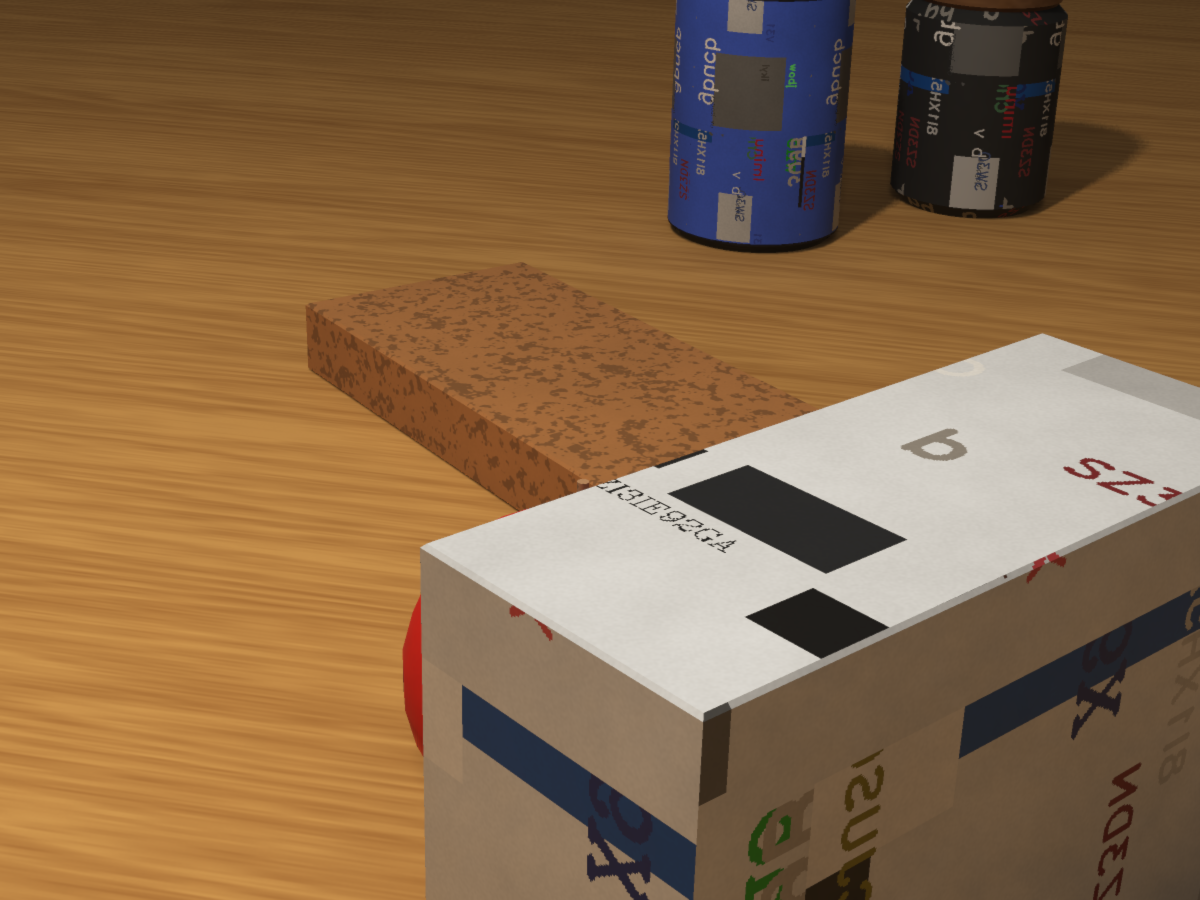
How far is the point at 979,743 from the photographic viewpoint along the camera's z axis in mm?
305

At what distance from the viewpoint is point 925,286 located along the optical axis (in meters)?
0.748

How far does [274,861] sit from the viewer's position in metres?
0.394

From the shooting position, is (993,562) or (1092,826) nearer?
(993,562)

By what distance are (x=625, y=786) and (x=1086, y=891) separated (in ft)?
0.395

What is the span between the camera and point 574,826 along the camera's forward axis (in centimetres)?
28.5

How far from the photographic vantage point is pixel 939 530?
30.8 centimetres

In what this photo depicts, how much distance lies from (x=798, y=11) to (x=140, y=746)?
432 mm

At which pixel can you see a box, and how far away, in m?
[532,380], 0.580 m

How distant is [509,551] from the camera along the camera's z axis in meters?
0.297

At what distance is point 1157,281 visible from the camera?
0.761 meters

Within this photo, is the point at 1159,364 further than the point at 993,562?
Yes

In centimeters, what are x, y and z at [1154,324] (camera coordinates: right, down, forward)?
(21.2, -4.8, 71.3)

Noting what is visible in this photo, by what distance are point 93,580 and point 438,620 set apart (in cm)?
23.3

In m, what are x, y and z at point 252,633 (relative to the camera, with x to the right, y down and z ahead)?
(-0.090, 0.047, 0.481)

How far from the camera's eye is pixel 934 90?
81.6cm

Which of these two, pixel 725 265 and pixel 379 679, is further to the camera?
pixel 725 265

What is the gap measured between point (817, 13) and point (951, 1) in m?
0.089
